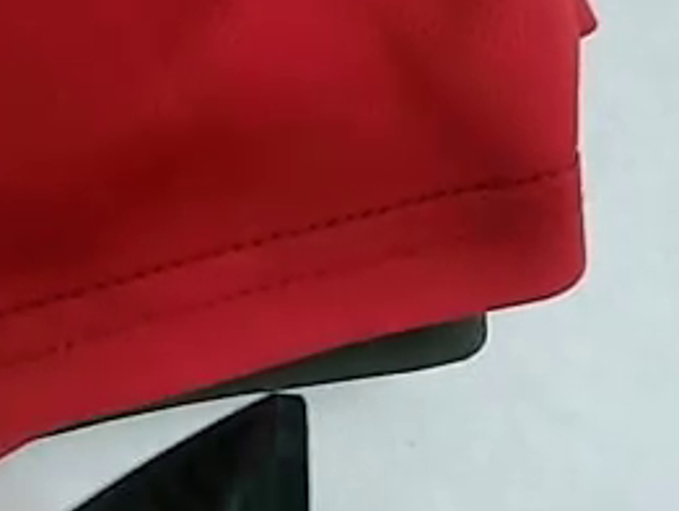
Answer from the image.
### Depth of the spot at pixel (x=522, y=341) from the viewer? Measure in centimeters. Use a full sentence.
The z-distance from the camera to the spot at pixel (x=522, y=341) is 20.1 centimeters.

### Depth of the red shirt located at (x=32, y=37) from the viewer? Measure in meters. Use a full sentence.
Measured from the camera, the red shirt located at (x=32, y=37) is 0.142 meters away.

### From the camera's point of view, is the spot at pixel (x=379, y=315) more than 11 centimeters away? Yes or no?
Yes

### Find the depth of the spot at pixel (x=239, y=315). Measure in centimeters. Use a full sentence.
Along the camera's viewing axis, the spot at pixel (x=239, y=315) is 14.8 centimeters out.

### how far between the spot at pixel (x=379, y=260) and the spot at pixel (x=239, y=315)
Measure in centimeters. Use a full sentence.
Between the spot at pixel (x=379, y=260) and the spot at pixel (x=239, y=315), the distance is 1.9 centimeters.

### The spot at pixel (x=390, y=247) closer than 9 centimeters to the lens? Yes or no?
No

